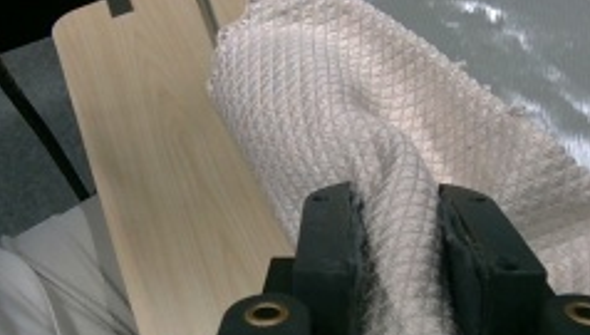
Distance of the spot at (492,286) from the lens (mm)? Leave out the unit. 71
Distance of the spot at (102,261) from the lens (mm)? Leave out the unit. 412
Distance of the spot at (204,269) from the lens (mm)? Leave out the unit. 344
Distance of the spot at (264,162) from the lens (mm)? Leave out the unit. 145
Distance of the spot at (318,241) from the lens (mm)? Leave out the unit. 81
